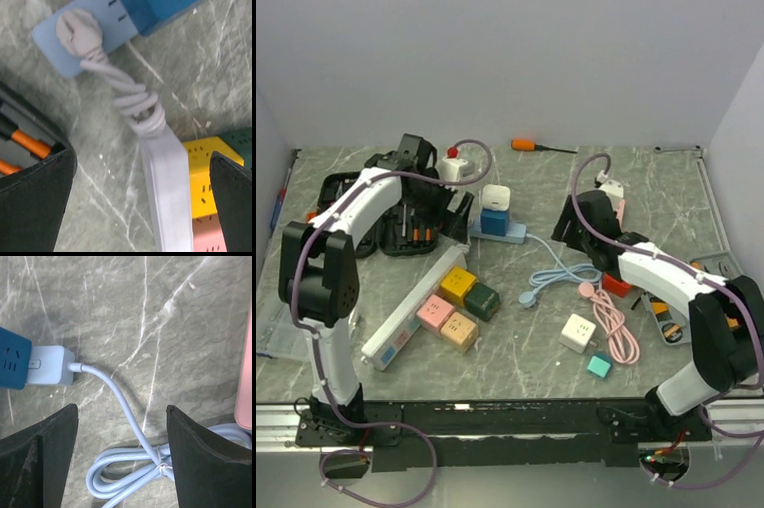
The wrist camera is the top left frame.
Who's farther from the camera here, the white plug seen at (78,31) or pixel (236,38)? pixel (236,38)
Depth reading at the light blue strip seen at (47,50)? 193 mm
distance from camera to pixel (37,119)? 192 mm
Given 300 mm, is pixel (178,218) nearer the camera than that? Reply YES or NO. YES
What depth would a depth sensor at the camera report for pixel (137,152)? 252 mm
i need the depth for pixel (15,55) 199 mm
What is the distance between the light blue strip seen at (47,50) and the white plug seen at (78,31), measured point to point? 45 mm
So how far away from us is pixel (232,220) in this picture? 100 mm
